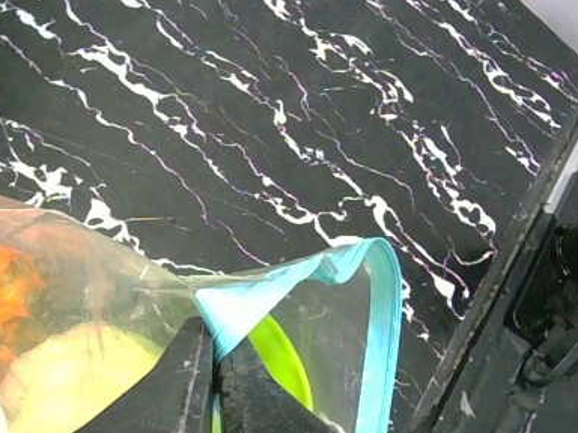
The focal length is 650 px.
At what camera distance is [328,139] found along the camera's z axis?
49.9 centimetres

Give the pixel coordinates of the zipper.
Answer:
(381,327)

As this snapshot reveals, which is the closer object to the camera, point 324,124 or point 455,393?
point 455,393

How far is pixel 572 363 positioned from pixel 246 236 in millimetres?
269

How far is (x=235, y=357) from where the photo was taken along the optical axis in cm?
11.8

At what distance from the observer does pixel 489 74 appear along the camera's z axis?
622mm

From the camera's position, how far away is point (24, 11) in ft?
1.383

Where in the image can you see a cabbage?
(74, 373)

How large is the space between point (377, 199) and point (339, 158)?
41mm

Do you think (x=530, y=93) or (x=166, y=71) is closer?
(x=166, y=71)

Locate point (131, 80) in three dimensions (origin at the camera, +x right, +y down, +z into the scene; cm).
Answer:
(-10.7, -9.2, 43.9)

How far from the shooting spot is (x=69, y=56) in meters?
0.423

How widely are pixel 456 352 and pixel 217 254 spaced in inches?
7.49

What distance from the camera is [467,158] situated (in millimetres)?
562

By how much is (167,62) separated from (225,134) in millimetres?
65

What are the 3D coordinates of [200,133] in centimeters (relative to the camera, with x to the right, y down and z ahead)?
(-6.1, -5.7, 44.7)

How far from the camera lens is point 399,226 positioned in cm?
49.7

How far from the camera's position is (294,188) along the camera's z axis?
0.465 meters

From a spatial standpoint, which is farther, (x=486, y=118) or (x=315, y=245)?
(x=486, y=118)
